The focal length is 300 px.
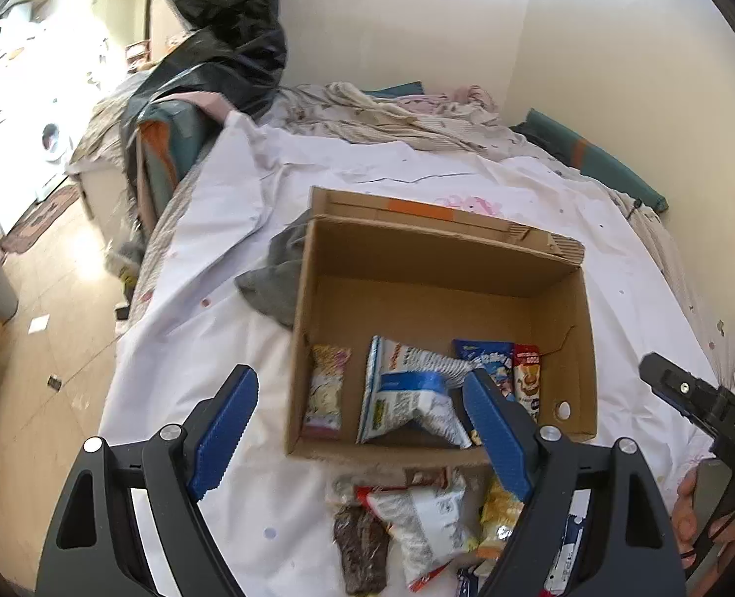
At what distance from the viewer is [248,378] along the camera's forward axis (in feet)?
0.337

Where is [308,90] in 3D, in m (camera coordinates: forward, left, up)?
(1.049, 0.246, 0.876)

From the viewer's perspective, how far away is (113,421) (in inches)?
8.37

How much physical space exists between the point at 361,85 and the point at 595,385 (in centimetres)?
169.2

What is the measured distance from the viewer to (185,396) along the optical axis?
26.0 cm

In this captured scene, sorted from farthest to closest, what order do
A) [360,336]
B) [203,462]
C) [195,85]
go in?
1. [195,85]
2. [360,336]
3. [203,462]

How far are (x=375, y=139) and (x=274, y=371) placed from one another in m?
0.758

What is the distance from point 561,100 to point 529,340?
1557 millimetres

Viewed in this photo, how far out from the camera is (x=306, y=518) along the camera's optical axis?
20.7 centimetres

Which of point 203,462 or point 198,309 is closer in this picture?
point 203,462

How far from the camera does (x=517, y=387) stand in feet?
0.984

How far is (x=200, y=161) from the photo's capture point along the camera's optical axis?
42.5 cm

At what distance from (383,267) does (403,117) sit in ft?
2.461

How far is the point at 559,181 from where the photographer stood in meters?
0.764

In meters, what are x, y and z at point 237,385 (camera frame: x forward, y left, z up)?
(0.095, 0.044, -0.030)

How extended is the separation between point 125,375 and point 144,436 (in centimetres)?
6.7

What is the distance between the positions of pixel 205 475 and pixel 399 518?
0.599ft

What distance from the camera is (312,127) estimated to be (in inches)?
31.54

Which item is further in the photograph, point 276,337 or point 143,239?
point 143,239

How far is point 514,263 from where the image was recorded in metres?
0.279

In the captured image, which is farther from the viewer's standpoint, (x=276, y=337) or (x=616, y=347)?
(x=616, y=347)

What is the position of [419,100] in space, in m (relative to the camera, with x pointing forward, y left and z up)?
(1.301, -0.273, 1.008)

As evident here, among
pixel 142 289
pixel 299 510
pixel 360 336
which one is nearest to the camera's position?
pixel 299 510
